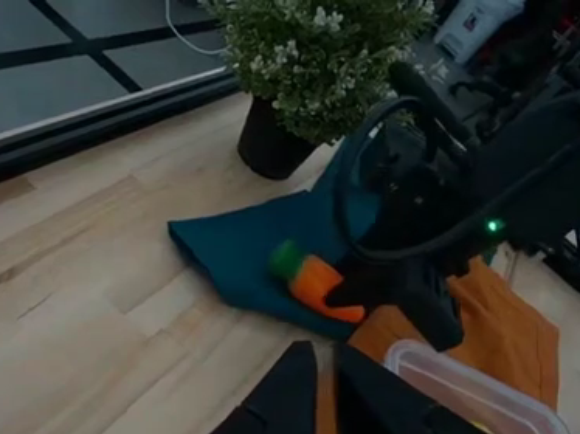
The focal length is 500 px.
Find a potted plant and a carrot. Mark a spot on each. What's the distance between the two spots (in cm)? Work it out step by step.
Potted plant: at (315, 48), depth ≈ 37.7 cm
Carrot: at (312, 278), depth ≈ 40.2 cm
Gap across the image ≈ 17.3 cm
Depth gap = 40.2 - 37.7 = 2.5 cm
Total distance = √(gap across the image² + depth gap²) = √(17.3² + 2.5²) = 17.5 cm
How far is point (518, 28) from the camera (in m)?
3.482
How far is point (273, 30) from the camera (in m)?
0.377
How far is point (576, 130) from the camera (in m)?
0.239
